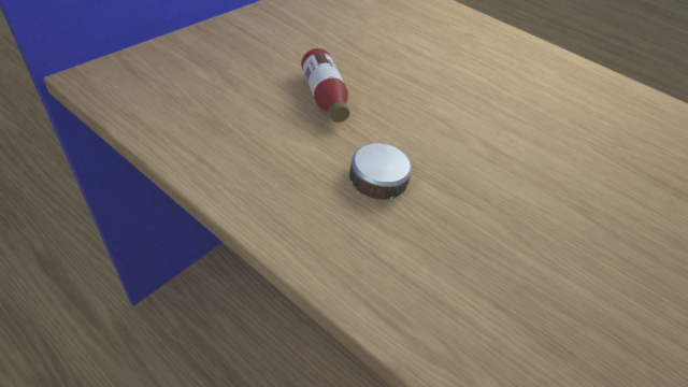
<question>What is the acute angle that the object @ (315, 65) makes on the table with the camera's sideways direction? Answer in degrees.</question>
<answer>73</answer>
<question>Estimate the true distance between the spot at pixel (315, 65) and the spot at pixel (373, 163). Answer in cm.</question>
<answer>22.8</answer>
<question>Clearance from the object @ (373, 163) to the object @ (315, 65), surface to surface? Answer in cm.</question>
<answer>7.7</answer>
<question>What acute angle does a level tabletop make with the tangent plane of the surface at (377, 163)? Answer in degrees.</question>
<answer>0</answer>
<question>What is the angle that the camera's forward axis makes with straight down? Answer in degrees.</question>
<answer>43</answer>
